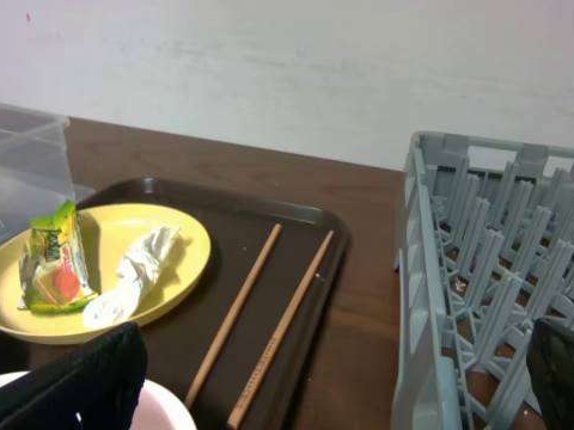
<question>Looking at the image, how far left or right of the fingertips is the chopstick at (221, 335)?</question>
<answer>left: 8.4 centimetres</answer>
<question>tcp to the chopstick at (221, 335) along the approach axis, how far</question>
<answer>16.3 centimetres</answer>
